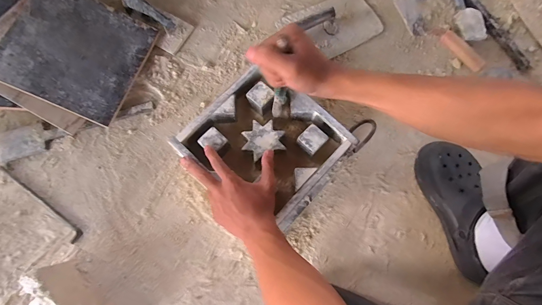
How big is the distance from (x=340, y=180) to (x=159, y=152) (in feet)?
1.290

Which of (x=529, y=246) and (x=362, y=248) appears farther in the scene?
(x=362, y=248)

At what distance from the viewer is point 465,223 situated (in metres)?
0.520

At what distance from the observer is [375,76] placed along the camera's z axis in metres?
0.351

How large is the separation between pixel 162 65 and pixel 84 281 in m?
0.474

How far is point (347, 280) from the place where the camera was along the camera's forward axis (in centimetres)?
56.6

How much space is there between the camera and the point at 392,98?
353 mm

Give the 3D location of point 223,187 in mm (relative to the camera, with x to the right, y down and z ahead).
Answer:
(-73, 53, 459)

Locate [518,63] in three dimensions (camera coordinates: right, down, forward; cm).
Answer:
(60.4, -21.7, 72.5)

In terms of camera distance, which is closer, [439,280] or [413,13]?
[439,280]

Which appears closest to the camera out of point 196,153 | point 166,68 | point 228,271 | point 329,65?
point 329,65

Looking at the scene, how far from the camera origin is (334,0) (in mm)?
720

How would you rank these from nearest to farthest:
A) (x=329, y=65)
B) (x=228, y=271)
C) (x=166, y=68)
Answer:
1. (x=329, y=65)
2. (x=228, y=271)
3. (x=166, y=68)

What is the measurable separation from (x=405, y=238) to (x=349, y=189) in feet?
0.460

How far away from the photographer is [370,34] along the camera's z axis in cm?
70.5

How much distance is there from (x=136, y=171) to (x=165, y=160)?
2.52 inches

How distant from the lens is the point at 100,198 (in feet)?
2.006

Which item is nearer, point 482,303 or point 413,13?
point 482,303

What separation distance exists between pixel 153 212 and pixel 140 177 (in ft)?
0.265

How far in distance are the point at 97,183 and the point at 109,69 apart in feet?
0.805

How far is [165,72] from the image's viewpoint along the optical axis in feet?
2.227

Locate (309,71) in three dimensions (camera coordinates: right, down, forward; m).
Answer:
(0.044, -0.092, 0.338)

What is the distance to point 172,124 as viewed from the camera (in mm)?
655
